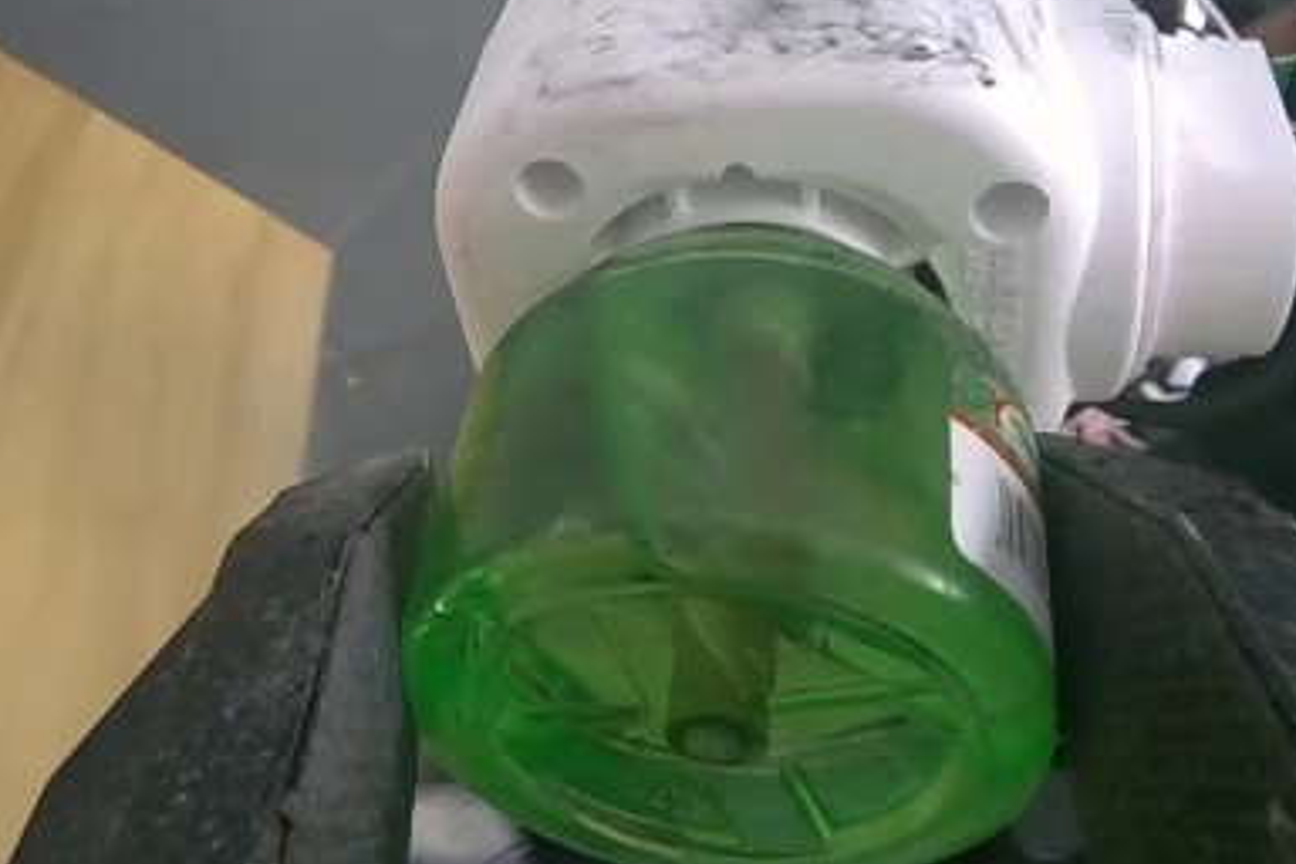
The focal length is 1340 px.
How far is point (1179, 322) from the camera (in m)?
0.132
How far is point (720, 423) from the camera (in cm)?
8.2
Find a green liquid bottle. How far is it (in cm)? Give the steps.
Position in the image: (734, 639)
Endpoints: (423, 555), (1041, 555)
Size in the image = 1041 - 423 = 618 px
Actual size: about 3.9 cm
Distance from the camera = focal length * actual size / size in the image = 1340 * 3.9 / 618 = 8.5 cm
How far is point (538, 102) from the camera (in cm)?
10.3
